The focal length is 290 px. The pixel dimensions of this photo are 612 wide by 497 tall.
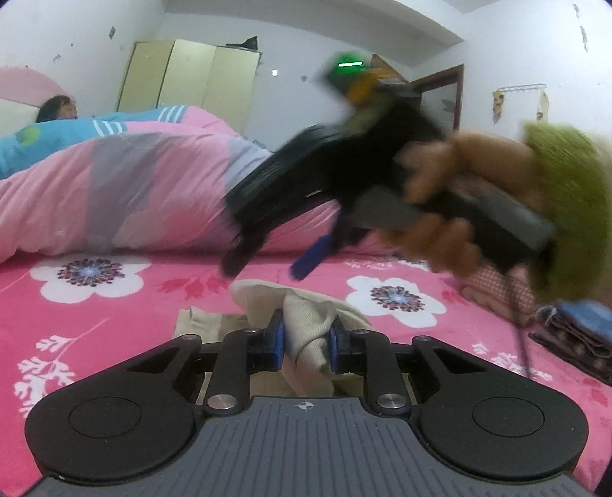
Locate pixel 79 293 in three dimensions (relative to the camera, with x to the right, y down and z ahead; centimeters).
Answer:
(-33.9, 6.5, 32.2)

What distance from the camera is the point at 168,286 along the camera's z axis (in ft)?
1.423

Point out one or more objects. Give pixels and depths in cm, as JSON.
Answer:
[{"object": "beige garment", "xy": [306, 325], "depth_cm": 13.8}, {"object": "pink flowered bedsheet", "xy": [114, 306], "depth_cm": 32.6}]

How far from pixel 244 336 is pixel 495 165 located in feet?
0.494

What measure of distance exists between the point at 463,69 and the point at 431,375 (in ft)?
8.797

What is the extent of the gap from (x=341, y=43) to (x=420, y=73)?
0.872 metres

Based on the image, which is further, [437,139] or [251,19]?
[251,19]

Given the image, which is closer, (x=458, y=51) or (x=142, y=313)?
(x=142, y=313)

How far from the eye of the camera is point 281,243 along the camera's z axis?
2.159 feet

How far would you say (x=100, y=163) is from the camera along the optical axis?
37.3 cm

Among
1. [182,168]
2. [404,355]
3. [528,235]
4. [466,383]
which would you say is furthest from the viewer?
[182,168]

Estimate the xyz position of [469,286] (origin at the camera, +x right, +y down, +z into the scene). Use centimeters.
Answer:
(43.4, 9.6, 66.9)

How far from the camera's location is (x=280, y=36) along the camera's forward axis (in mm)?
2093

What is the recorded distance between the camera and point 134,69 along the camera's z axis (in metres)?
1.527

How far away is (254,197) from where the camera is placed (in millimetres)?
149

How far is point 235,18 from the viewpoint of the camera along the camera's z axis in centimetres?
191.6

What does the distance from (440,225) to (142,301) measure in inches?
15.46

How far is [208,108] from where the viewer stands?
71.89 inches
